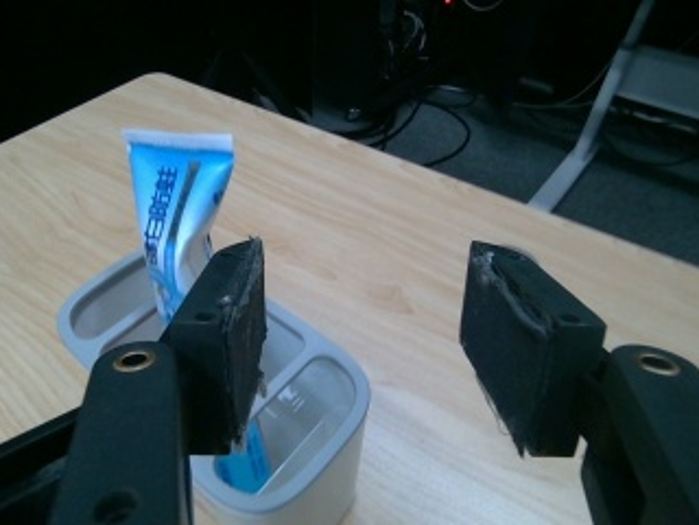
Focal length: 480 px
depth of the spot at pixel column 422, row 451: 29.1 cm
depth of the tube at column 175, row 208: 19.2 cm
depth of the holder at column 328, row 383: 20.8 cm
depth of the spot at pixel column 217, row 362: 7.3 cm
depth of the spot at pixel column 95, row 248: 40.7 cm
